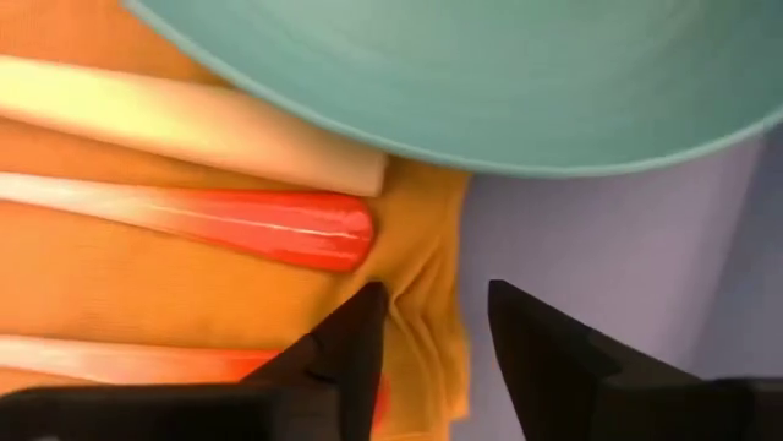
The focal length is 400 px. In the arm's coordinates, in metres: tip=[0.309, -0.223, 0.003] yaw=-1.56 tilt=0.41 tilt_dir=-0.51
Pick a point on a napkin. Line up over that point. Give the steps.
Napkin: pixel (416, 245)
Where the gripper would land: (431, 293)
Error right in the picture ≈ -0.005 m
Error up in the picture ≈ 0.014 m
Picture right, in the arm's axes = (cos(yaw), sin(yaw)) = (cos(-1.56), sin(-1.56)) = (0.011, -1.000)
Picture up, in the arm's axes = (-sin(yaw), cos(yaw)) = (1.000, 0.011)
Move = error right × picture right + error up × picture up = -0.005 × (0.011, -1.000) + 0.014 × (1.000, 0.011) = (0.014, 0.005) m
Goal = tip + move = (0.309, -0.223) + (0.014, 0.005) = (0.323, -0.218) m
Length of the move = √(0.014² + 0.005²) = 0.015 m
Lined up before the move (within 0.02 m)? 0.015 < 0.02, so yes
